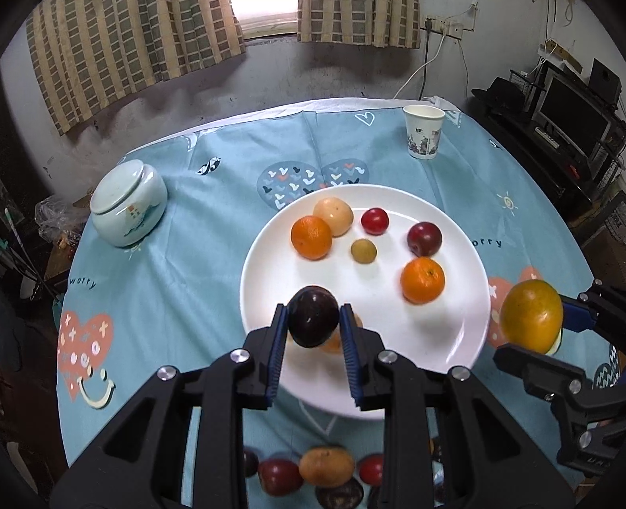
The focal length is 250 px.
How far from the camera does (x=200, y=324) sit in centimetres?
22.7

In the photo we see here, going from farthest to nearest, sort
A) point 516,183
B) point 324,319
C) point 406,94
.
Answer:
point 406,94, point 516,183, point 324,319

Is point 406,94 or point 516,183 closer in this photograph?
point 516,183

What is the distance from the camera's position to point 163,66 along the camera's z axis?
47.3cm

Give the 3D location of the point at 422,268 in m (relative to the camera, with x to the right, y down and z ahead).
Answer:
(0.102, 0.014, 0.212)

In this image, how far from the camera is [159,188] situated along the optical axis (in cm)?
30.0

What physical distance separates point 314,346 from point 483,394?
8.8 cm

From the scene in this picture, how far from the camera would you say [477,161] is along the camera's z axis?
355 mm

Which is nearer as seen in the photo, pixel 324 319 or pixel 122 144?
pixel 324 319

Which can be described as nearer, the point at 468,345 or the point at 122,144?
the point at 468,345

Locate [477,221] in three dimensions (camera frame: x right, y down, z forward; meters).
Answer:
(0.234, -0.045, 0.288)

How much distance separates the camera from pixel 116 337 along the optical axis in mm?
216

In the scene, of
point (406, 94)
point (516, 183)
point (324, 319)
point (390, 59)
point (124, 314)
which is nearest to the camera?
point (324, 319)

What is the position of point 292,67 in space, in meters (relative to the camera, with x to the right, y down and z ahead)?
(-0.077, -0.711, 0.733)

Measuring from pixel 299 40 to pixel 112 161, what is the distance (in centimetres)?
96.4

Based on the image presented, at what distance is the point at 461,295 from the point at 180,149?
0.535 m

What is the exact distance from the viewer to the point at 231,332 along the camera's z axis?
22.7cm

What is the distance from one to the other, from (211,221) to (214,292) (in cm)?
10.5

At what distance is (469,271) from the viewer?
9.02 inches

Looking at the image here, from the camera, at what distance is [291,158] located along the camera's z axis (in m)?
0.368

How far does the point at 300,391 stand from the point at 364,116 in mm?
480

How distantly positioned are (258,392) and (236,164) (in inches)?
14.52

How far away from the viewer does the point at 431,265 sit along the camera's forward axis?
21.3 centimetres
